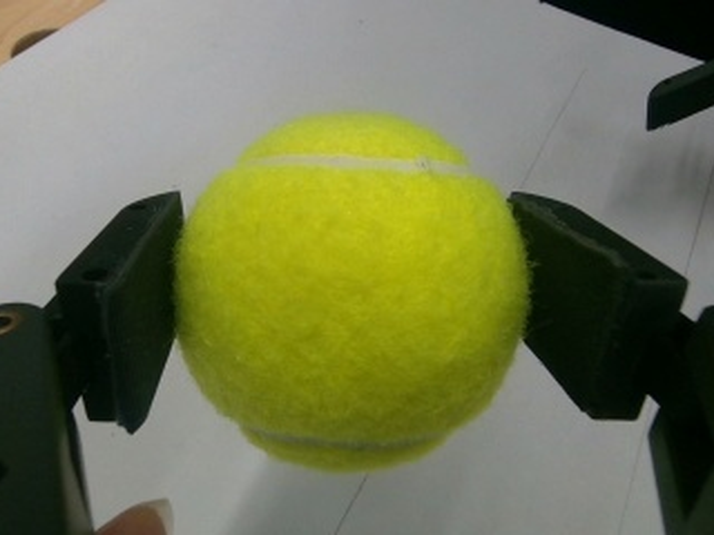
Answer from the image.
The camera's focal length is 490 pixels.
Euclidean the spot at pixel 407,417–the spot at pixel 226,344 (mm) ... 26
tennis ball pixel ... 351,293
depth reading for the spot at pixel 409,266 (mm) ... 60
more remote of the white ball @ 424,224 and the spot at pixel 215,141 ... No white ball in this image.
